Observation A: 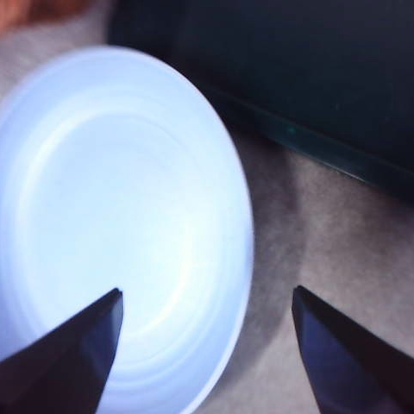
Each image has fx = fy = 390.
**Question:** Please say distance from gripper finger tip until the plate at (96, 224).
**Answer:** 0.124 meters

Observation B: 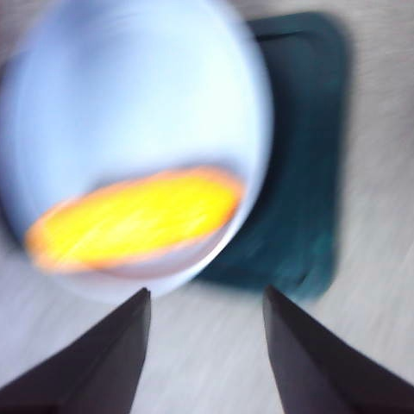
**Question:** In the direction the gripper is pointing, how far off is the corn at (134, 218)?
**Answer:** 0.095 meters

